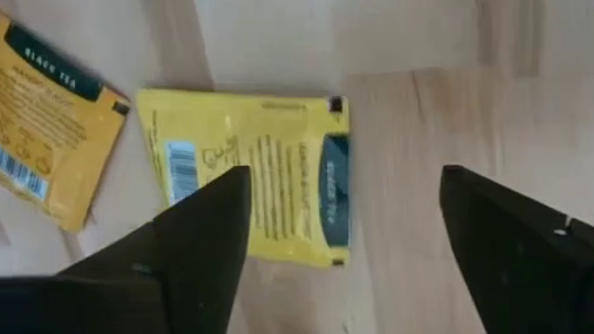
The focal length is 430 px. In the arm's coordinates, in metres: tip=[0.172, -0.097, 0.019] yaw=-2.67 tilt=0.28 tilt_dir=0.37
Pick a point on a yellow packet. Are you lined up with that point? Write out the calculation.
Yellow packet: at (46, 112)
Spot straight below the gripper: (373, 145)
Error right in the picture ≈ -0.127 m
Error up in the picture ≈ 0.001 m
Picture right, in the arm's axes = (cos(yaw), sin(yaw)) = (cos(-2.67), sin(-2.67)) = (-0.891, -0.454)
Picture up, in the arm's axes = (-sin(yaw), cos(yaw)) = (0.454, -0.891)
Move = error right × picture right + error up × picture up = -0.127 × (-0.891, -0.454) + 0.001 × (0.454, -0.891) = (0.114, 0.057) m
Goal = tip + move = (0.172, -0.097) + (0.114, 0.057) = (0.286, -0.040) m
Distance to move = √(0.114² + 0.057²) = 0.127 m
Lined up (within 0.02 m)? 0.127 ≥ 0.02, so no
